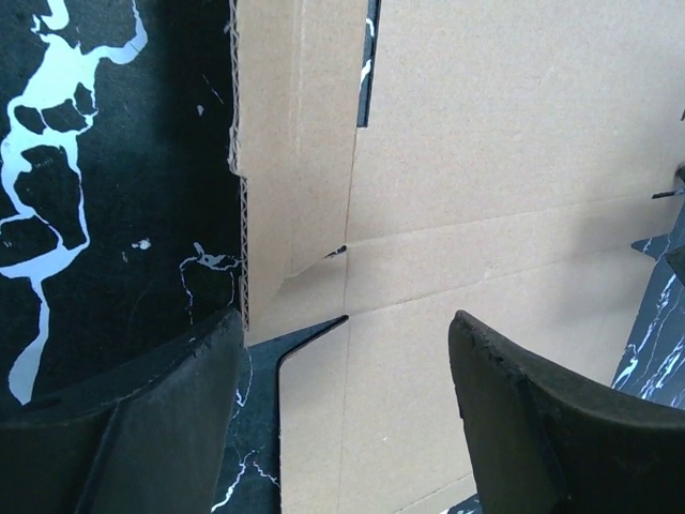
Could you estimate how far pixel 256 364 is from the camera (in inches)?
6.49

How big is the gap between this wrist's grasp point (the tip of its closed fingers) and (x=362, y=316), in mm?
32

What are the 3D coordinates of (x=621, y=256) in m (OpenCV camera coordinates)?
(0.163, 0.000, 0.265)

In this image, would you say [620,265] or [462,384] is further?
[620,265]

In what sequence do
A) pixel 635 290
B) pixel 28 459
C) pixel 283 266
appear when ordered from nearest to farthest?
1. pixel 28 459
2. pixel 283 266
3. pixel 635 290

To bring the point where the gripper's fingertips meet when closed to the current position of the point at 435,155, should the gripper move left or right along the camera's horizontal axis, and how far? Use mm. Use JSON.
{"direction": "right", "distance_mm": 32}

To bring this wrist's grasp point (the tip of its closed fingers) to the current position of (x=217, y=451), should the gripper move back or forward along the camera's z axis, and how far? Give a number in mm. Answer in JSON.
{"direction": "back", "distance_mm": 28}

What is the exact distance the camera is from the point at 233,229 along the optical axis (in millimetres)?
138

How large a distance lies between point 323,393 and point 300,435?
22 mm

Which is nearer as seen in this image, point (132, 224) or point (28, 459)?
point (28, 459)

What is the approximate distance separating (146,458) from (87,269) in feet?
0.204

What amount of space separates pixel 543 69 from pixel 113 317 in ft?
0.556

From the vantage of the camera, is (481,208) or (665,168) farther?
(665,168)

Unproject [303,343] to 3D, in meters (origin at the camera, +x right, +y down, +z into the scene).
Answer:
(-0.014, 0.032, 0.171)

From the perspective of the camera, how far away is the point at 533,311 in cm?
24.2

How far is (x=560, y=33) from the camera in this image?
168 millimetres

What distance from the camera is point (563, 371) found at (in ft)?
0.310

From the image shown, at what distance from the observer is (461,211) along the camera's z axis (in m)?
0.182

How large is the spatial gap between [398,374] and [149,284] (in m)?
0.118

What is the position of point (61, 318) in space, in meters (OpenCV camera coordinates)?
(-0.075, 0.016, 0.124)

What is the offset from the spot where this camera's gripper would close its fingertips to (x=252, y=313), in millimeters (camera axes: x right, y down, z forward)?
(-30, -1, 4)

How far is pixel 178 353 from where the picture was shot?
0.102 meters

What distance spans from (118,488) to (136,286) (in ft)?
0.230

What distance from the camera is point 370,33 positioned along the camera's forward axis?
13.2 cm

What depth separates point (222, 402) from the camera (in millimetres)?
125

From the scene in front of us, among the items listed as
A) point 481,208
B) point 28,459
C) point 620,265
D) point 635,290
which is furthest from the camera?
point 635,290

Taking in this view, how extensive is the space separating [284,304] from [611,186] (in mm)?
178
